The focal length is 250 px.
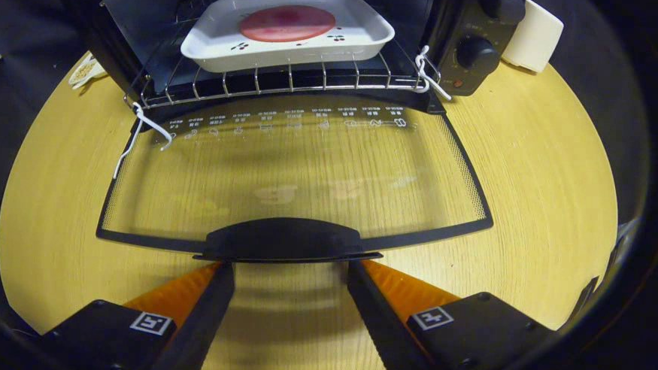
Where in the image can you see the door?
[292,177]

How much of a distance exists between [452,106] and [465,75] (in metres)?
0.045

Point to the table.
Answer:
[519, 184]

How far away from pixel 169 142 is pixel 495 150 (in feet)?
1.052

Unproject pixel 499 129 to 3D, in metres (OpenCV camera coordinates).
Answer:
(0.189, -0.061, 0.214)

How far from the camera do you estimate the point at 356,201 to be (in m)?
0.185

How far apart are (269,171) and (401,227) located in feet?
0.372

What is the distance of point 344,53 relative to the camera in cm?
14.9

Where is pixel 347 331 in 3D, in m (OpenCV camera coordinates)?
(0.018, 0.120, 0.147)

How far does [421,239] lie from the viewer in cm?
17.5

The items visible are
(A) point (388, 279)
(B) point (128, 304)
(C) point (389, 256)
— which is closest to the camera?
(B) point (128, 304)

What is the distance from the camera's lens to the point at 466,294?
6.20 inches

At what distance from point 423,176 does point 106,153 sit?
33.4 centimetres

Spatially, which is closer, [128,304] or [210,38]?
[128,304]

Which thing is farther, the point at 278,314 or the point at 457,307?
the point at 278,314

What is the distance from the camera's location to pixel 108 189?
179 millimetres

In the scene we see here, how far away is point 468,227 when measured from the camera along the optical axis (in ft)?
0.582

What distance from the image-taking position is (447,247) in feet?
0.566

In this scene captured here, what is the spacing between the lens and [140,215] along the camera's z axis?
0.171 m
